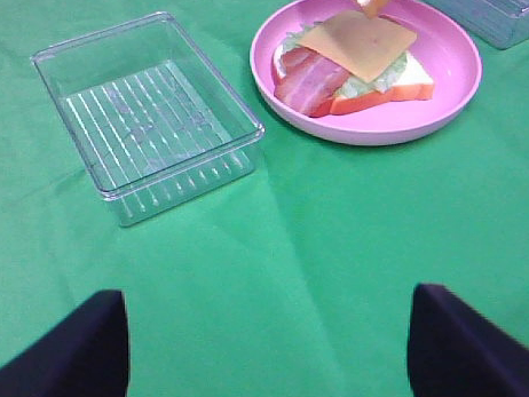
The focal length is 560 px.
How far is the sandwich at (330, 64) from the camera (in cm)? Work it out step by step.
Physical size ≈ 13.0 cm
Opposite edges: (274, 75), (409, 50)
Size in pixels = √((409 - 274)² + (75 - 50)²) = 137 px
Distance = focal length × physical size / size in pixels = 560 × 13.0 / 137 = 53.1 cm
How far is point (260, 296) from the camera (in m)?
0.397
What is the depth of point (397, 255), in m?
0.418
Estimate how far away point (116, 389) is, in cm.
11.0
